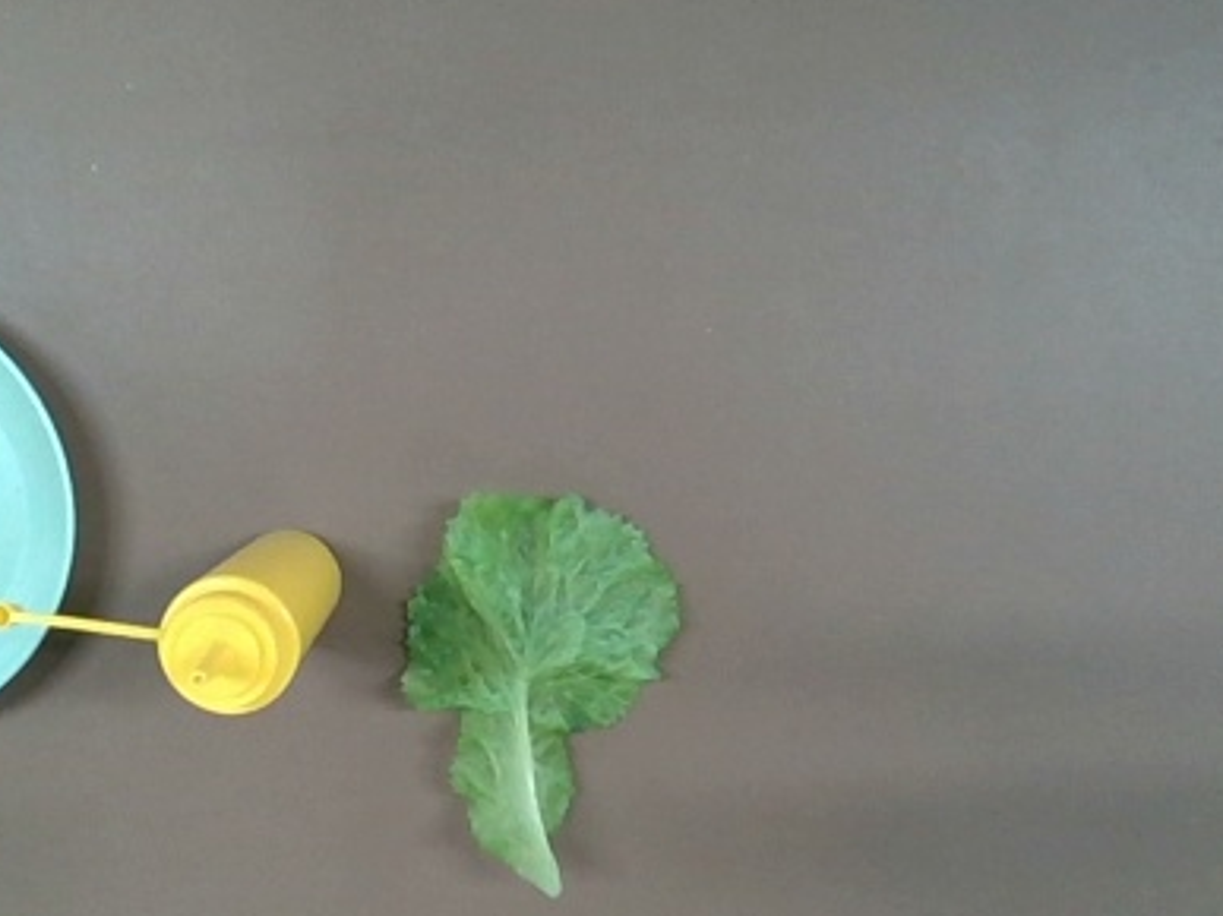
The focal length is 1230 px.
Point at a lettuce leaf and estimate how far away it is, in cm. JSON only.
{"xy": [545, 614], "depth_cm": 52.9}
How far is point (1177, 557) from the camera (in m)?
0.536
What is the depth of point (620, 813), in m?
0.562
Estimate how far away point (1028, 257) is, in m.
0.517
